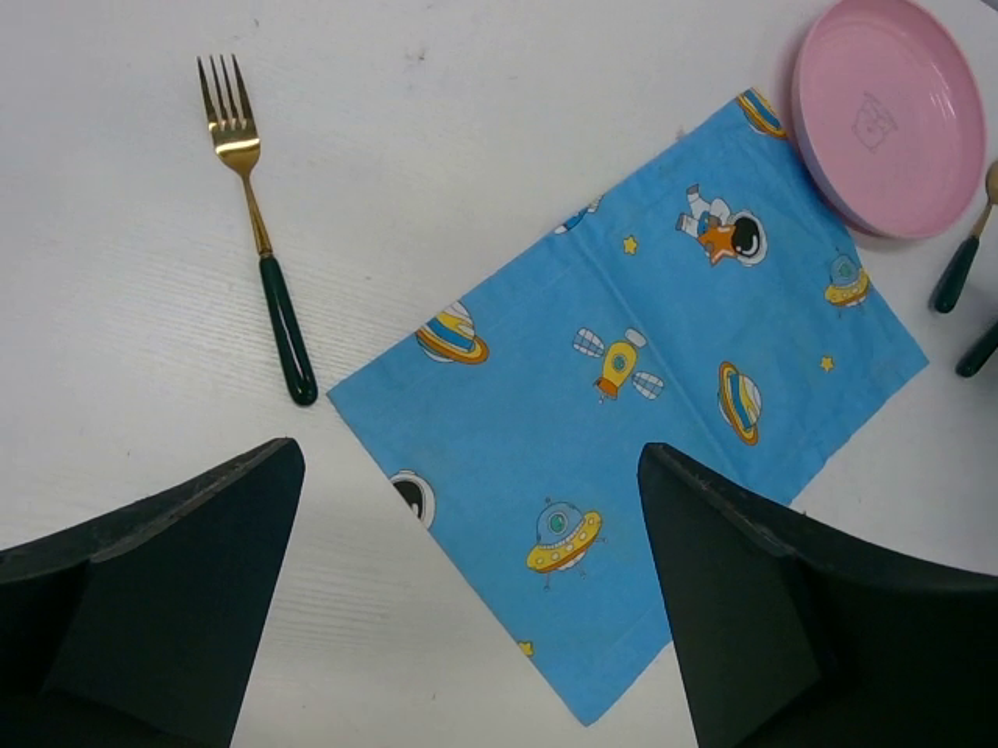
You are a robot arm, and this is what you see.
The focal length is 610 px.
From the end effector fingertips to the gold fork near <267, 265> it is 23.1 cm.
